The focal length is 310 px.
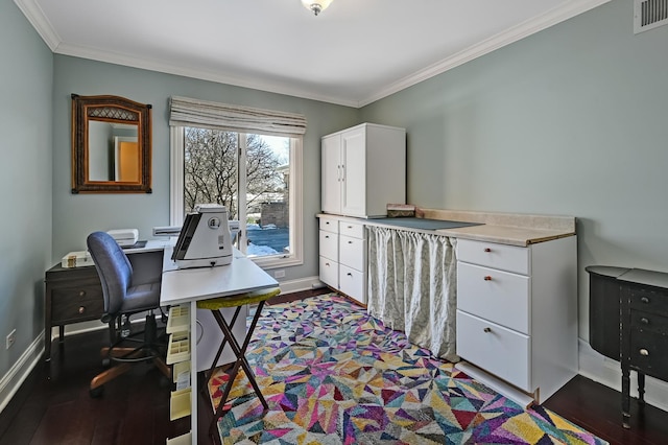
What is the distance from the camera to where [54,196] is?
2740mm

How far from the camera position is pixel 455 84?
3.02 meters

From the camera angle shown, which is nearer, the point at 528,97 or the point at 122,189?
the point at 528,97

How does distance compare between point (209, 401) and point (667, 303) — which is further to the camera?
point (209, 401)

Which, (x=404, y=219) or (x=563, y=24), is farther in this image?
(x=404, y=219)

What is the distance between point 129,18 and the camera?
7.70 ft

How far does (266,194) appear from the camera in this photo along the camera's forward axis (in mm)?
3875

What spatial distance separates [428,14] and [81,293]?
3.40m

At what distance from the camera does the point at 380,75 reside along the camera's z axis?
3465mm

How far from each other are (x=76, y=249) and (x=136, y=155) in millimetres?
1016

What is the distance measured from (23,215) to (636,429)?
401cm

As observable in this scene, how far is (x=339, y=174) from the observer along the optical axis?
12.3 feet

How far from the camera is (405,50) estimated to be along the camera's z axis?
114 inches

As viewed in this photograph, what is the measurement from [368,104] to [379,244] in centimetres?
216

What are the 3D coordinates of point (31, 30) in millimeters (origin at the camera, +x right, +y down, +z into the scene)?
(-2223, -1409, 2285)

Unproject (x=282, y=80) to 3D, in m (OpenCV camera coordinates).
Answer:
(-0.60, -1.64, 3.59)

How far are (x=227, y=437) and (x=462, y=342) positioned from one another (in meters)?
1.62

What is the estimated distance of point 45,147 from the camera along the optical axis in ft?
8.39

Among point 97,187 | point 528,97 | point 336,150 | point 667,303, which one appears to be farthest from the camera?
point 336,150

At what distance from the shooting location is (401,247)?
9.50 ft

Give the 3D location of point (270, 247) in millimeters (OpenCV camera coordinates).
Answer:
(-804, 312, 3955)

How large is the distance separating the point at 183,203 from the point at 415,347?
106 inches

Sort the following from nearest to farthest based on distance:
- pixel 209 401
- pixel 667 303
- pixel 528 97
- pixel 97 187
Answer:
pixel 667 303, pixel 209 401, pixel 528 97, pixel 97 187
